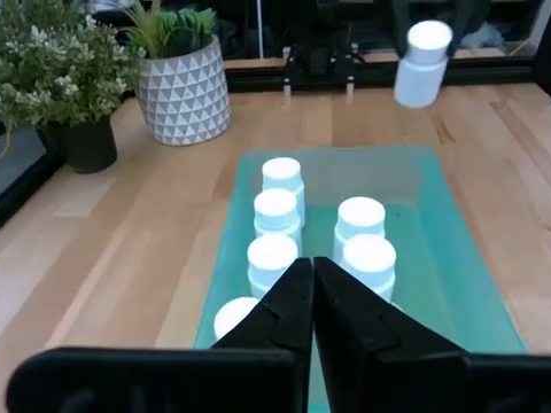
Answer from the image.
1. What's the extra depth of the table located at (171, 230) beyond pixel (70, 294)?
Approx. 0.062m.
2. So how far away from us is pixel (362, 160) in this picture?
Approx. 0.381m.
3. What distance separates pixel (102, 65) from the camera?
Approx. 0.414m.
